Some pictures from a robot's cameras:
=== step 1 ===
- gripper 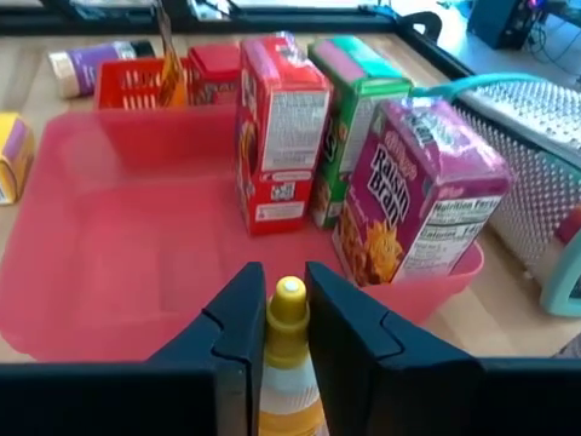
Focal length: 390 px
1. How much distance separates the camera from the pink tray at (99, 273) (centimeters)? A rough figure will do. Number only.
26
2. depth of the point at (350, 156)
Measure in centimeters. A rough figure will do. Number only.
26
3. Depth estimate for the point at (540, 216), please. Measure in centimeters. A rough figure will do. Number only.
27
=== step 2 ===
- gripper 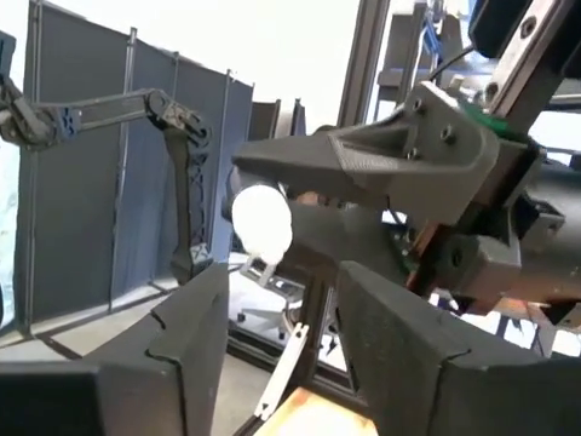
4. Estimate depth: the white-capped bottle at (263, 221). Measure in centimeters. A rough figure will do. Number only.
12
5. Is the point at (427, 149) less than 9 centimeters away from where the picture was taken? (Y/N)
N
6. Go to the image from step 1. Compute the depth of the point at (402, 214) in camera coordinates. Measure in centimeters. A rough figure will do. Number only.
21
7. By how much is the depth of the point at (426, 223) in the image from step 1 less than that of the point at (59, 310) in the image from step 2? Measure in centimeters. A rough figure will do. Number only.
205
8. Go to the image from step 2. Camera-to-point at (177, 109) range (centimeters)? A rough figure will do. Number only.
59
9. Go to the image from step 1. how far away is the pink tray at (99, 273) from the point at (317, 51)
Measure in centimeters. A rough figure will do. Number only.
21
